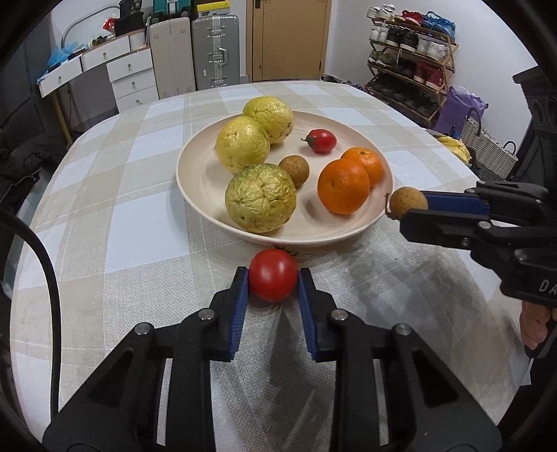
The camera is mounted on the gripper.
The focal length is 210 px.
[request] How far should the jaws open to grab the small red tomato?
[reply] Approximately 3.7 cm.
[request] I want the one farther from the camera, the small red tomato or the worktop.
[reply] The small red tomato sits farther back.
